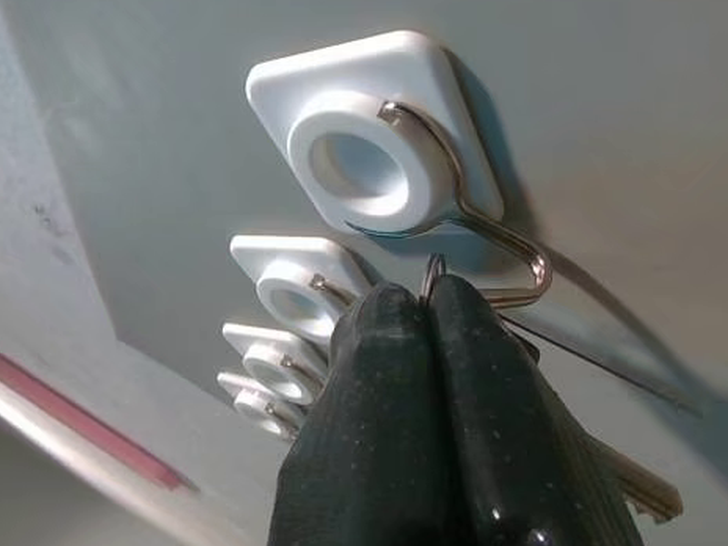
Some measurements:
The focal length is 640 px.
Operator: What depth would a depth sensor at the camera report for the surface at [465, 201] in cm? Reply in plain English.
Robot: I'd say 12.2 cm.
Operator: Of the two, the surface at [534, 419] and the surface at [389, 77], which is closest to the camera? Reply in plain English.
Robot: That would be the surface at [534, 419].
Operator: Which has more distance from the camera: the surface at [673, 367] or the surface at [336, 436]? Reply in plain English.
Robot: The surface at [673, 367] is the farther one.
